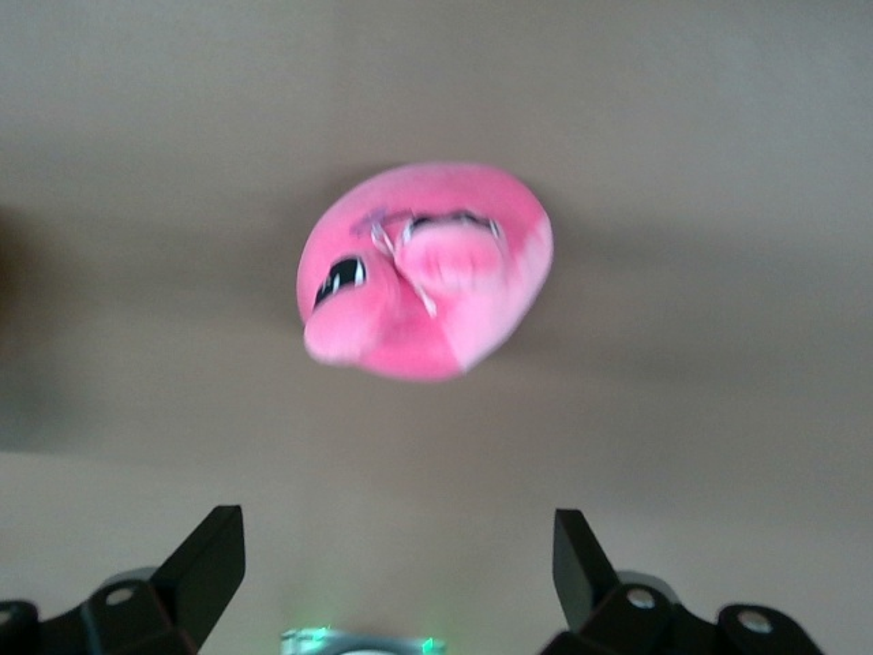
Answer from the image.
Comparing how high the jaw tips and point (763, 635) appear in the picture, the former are higher.
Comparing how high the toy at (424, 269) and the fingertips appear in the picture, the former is higher.
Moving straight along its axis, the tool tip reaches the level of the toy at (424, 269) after 9.9 centimetres.
